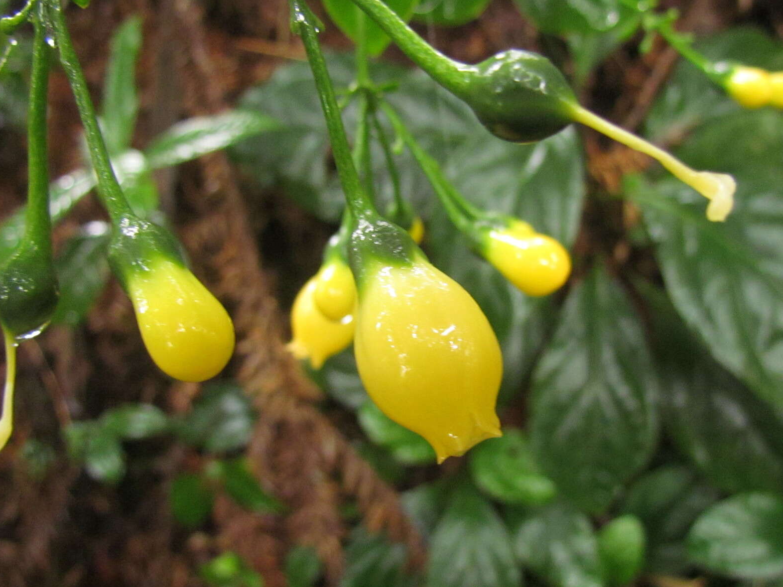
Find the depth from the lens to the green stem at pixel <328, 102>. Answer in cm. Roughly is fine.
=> Roughly 8 cm.
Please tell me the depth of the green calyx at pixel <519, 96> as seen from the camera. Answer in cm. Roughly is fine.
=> Somewhere near 8 cm.
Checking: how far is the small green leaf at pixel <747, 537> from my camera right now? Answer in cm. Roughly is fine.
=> 18 cm or so.
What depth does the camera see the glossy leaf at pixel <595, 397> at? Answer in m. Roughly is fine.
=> It's roughly 0.18 m from the lens.
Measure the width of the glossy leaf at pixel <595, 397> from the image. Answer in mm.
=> I'd put it at 27 mm.
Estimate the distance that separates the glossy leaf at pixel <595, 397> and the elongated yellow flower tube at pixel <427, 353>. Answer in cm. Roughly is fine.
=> Approximately 11 cm.
